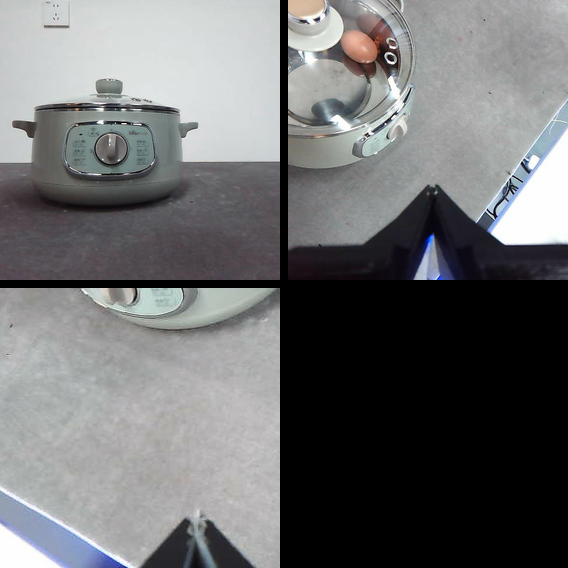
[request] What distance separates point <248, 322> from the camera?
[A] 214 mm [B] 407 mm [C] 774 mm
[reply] [B]
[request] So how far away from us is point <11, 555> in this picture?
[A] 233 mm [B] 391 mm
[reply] [B]
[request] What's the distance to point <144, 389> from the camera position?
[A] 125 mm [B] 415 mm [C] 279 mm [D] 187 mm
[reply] [B]
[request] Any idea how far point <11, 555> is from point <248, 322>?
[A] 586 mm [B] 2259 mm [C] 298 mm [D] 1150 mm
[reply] [C]
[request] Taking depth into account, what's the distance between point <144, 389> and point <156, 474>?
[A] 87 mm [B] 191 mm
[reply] [A]
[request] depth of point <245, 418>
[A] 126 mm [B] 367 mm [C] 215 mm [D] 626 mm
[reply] [B]
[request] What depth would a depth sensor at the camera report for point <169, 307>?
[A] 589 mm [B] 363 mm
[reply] [B]
